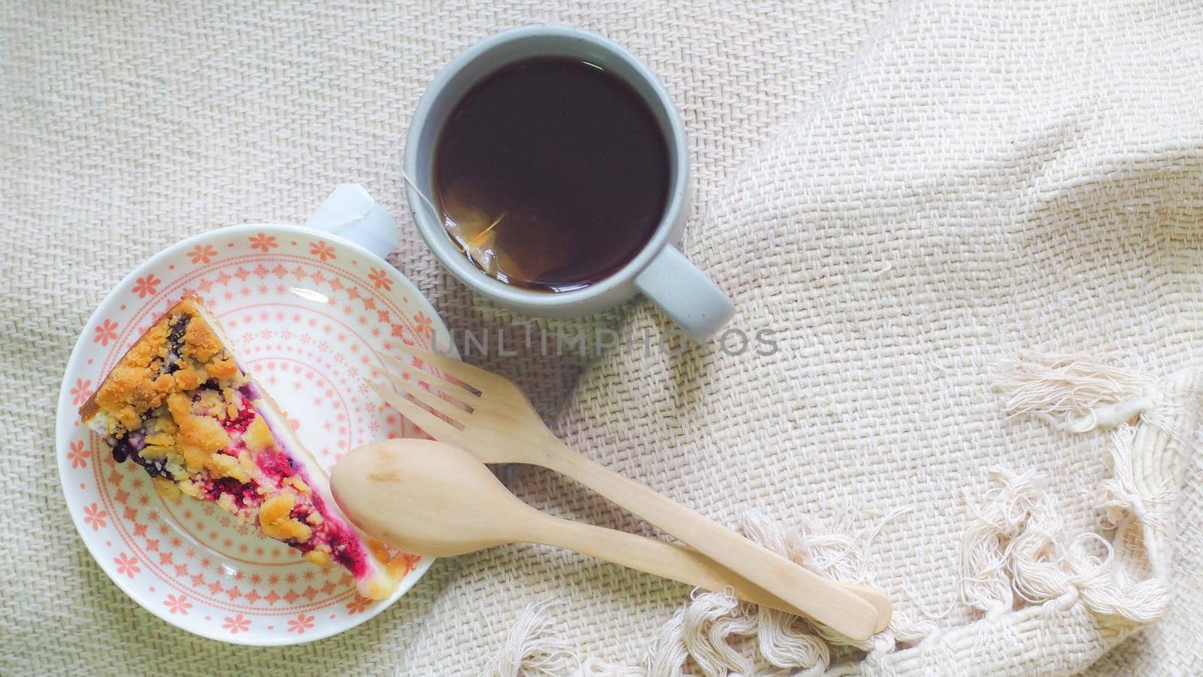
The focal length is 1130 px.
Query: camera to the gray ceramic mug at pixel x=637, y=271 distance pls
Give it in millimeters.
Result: The gray ceramic mug at pixel x=637, y=271 appears at a camera distance of 351 mm.
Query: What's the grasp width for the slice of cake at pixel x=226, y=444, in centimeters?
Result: In reality, the slice of cake at pixel x=226, y=444 is 5 cm wide.
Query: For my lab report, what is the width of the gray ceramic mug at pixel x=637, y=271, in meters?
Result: A gripper closing on the gray ceramic mug at pixel x=637, y=271 needs an opening of about 0.09 m.
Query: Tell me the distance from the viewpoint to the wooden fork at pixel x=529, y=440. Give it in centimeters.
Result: The z-distance from the camera to the wooden fork at pixel x=529, y=440 is 39 cm.
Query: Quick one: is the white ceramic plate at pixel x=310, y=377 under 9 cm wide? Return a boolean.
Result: False
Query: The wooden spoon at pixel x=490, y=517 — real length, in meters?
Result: Based on the photo, the length of the wooden spoon at pixel x=490, y=517 is estimated at 0.19 m.
